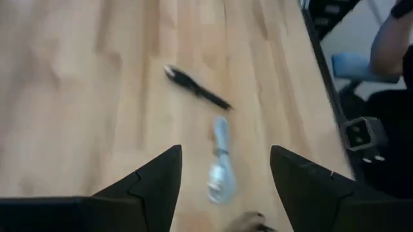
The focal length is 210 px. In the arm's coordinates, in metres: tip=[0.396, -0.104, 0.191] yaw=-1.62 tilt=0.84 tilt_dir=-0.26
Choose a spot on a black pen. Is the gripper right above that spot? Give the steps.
Black pen: at (197, 91)
Going straight down, the gripper lands at: (181, 197)
Offset right in the image ~ 0.016 m
Offset up in the image ~ 0.176 m
Image right, in the arm's axes = (cos(yaw), sin(yaw)) = (cos(-1.62), sin(-1.62)) = (-0.049, -0.999)
Image up, in the arm's axes = (-sin(yaw), cos(yaw)) = (0.999, -0.049)
Move = offset right * image right + offset up * image up = 0.016 * (-0.049, -0.999) + 0.176 * (0.999, -0.049) = (0.175, -0.025) m
Target = tip + move = (0.396, -0.104) + (0.175, -0.025) = (0.571, -0.129) m
Distance to move = sqrt(0.175**2 + (-0.025)**2) = 0.177 m
Lined up (within 0.02 m)? 0.177 >= 0.02, so no
